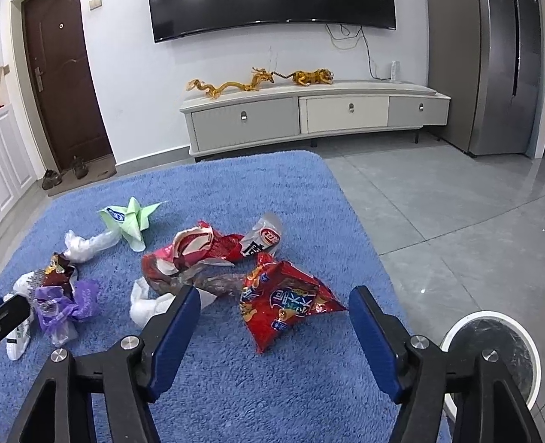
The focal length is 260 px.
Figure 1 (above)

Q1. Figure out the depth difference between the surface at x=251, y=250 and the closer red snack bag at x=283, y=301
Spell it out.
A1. six centimetres

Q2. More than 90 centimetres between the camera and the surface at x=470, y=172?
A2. yes

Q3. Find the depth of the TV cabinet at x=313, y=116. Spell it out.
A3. one hundred forty-one centimetres

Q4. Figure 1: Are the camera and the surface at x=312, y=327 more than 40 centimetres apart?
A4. no

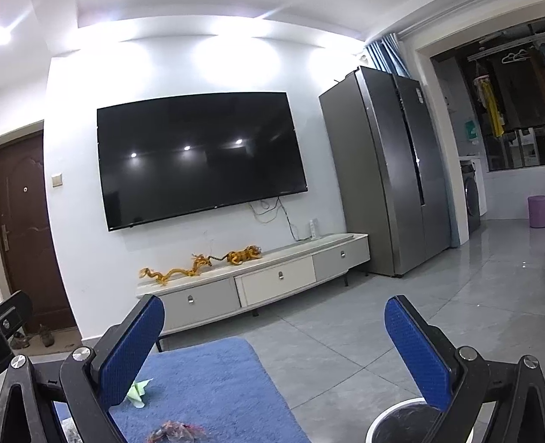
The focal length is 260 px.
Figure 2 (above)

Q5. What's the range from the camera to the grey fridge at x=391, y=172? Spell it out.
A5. one hundred eighty-five centimetres

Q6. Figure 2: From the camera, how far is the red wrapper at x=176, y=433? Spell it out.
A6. twenty-eight centimetres

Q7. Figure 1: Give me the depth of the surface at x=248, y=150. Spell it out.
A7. one hundred fifty-five centimetres

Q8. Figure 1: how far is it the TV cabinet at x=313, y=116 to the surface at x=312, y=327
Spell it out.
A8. one hundred forty-one centimetres

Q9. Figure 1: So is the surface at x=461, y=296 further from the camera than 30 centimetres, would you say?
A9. yes

